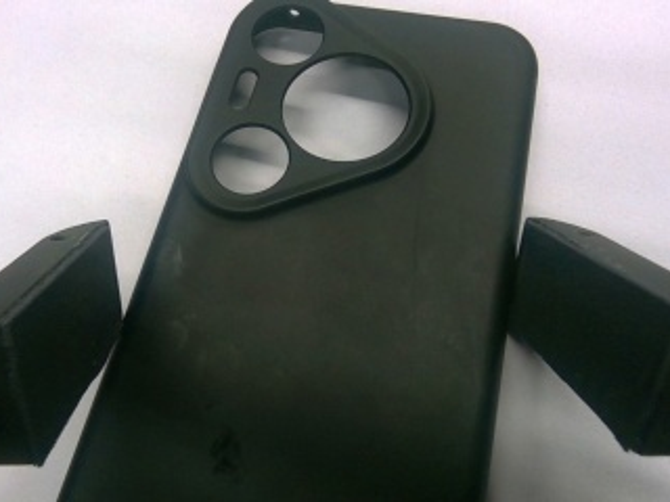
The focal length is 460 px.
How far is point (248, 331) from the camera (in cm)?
9.2
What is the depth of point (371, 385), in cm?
8.6
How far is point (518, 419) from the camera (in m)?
0.090
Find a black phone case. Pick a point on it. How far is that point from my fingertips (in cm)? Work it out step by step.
Where the fingertips would meet: pixel (318, 277), depth ≈ 11.2 cm
Black phone case: pixel (300, 385), depth ≈ 8.7 cm
Ahead = object depth − fingertip depth = 8.7 − 11.2 = -2.5 cm
Right of the fingertips ≈ -0.5 cm
Down from the fingertips ≈ 1.9 cm
Distance = √(ahead² + right² + down²) = √((-2.5)² + (-0.5)² + 1.9²) = 3.2 cm
